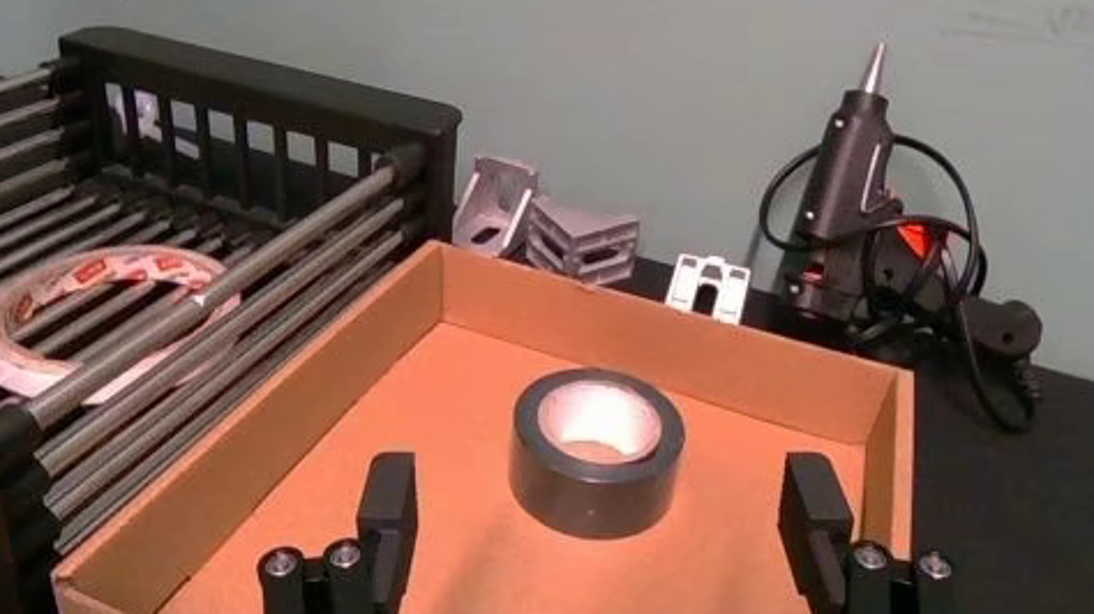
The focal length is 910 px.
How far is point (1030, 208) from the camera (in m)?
0.402
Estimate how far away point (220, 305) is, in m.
0.278
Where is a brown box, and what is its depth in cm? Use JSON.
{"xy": [421, 368], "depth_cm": 37.5}
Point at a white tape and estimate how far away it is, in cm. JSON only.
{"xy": [12, 365], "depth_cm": 31.3}
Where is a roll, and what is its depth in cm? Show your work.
Location: (596, 435)
Opposite edges: (513, 448), (677, 459)
Span in pixels = sqrt((677 - 513)^2 + (459 - 448)^2) = 164 px
True span: about 5.5 cm
Distance from the camera = focal length * true span / span in pixels = 910 * 5.5 / 164 = 30.5 cm
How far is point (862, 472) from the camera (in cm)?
34.0
